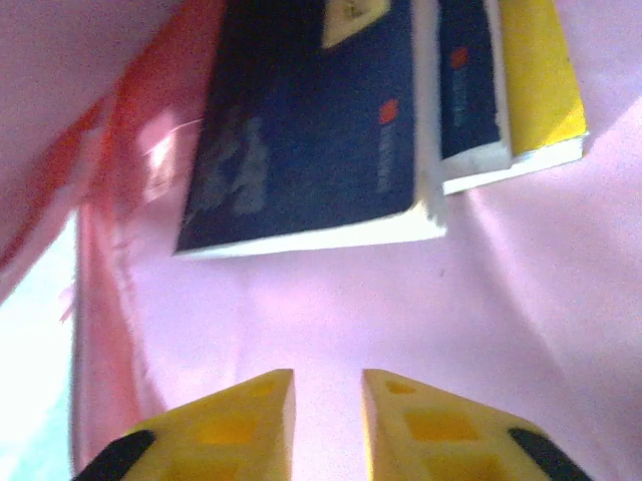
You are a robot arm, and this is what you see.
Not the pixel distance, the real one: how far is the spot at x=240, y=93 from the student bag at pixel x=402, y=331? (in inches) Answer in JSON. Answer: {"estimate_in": 5.3}
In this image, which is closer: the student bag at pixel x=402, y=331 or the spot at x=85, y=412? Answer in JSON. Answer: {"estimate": "student bag at pixel x=402, y=331"}
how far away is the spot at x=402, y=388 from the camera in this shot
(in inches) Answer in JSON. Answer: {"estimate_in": 3.1}
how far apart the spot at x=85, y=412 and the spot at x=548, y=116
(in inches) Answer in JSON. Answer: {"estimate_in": 9.4}
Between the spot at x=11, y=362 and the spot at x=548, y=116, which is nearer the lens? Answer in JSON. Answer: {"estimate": "spot at x=548, y=116"}
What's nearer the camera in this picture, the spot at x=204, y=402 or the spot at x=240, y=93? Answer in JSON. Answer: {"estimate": "spot at x=204, y=402"}
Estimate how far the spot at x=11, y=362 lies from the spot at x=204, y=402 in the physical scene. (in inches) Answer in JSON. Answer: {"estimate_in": 15.1}
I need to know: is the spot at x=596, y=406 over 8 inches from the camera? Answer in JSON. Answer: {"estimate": false}
